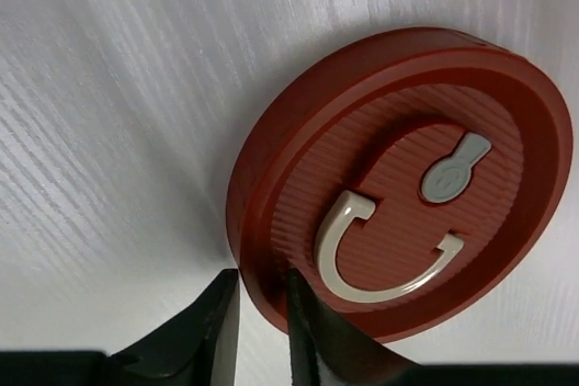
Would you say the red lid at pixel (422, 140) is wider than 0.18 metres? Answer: no
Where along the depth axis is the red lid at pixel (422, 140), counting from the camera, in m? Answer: around 0.122 metres
